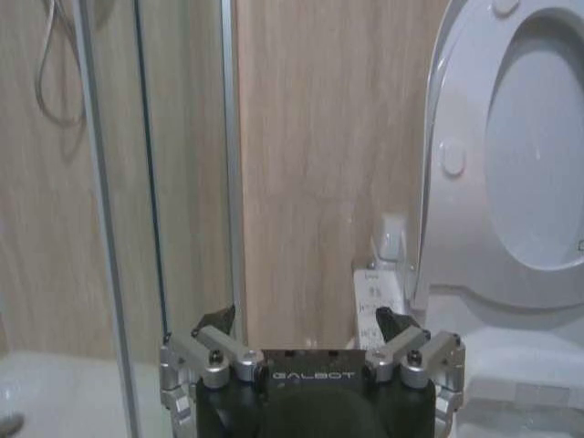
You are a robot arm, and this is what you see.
Which is farther away in this picture, point (443,213) or point (323,138)?
=> point (323,138)
I want to know how far point (259,83) is from point (416,74). (in inches) Digits only.
=> 15.9
Point (319,272) — depth? (in inches) Digits only.
=> 32.2
I need to know: is point (259,83) over 50 in from the camera? Return a boolean.
=> false
what is distance of point (236,234) to the camera
(in inches) Digits only.
=> 31.9
From this vantage point, how far off is point (338,313)? (in inches) Digits only.
=> 32.8
Range to point (416,74)? (in inches) Digits only.
=> 29.2
